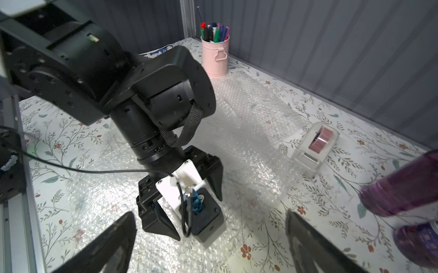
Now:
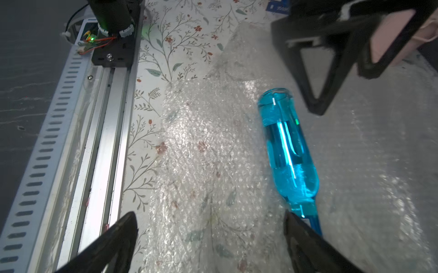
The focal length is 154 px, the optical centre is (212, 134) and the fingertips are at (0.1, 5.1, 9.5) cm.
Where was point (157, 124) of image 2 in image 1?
[68, 219]
